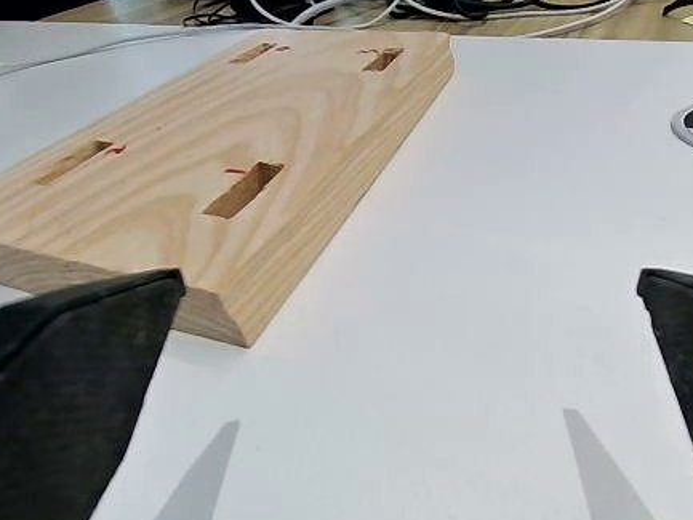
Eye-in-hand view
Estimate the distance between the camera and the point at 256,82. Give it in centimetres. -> roughly 28.2 cm
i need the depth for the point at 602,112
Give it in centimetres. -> roughly 23.8 cm
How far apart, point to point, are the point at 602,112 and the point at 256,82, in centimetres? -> roughly 19.0 cm
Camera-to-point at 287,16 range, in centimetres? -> roughly 47.7 cm
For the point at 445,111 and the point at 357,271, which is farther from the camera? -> the point at 445,111
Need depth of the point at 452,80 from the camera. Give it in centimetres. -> roughly 30.0 cm
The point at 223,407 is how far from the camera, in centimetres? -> roughly 14.8 cm
